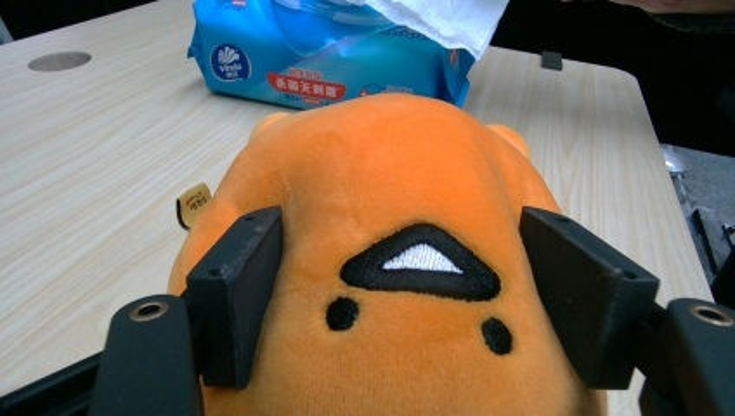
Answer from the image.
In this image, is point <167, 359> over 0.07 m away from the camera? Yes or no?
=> No
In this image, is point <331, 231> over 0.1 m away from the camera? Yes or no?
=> No
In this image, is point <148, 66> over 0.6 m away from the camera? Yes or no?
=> No
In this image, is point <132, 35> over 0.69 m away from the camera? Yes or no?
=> No
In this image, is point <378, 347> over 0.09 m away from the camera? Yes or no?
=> No
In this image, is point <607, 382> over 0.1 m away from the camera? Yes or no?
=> No
